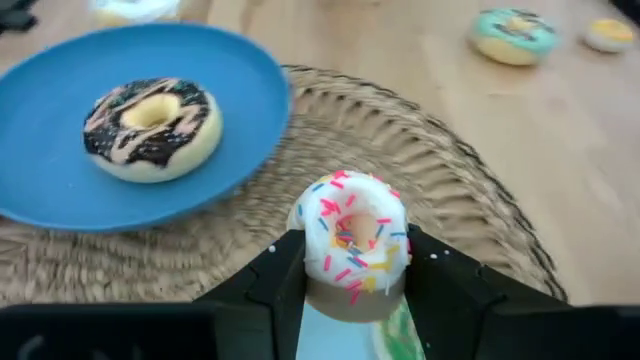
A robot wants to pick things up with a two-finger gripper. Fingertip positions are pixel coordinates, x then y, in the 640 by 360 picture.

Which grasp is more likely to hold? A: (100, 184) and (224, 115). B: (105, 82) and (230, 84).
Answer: A

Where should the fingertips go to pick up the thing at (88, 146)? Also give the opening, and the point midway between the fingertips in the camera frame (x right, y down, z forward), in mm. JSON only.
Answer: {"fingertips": [[83, 158], [227, 121]], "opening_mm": 90, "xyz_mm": [-107, -30, 215]}

